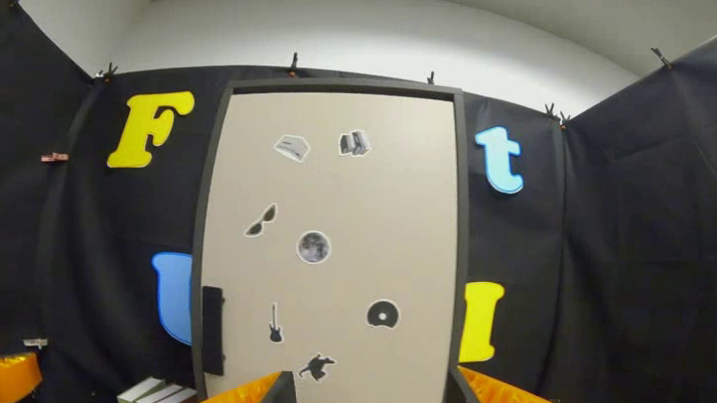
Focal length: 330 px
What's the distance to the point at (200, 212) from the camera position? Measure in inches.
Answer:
16.9
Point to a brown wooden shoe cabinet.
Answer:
No brown wooden shoe cabinet in view
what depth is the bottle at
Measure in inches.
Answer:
No bottle in this image
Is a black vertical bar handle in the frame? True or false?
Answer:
True
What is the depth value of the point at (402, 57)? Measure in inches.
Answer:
49.8
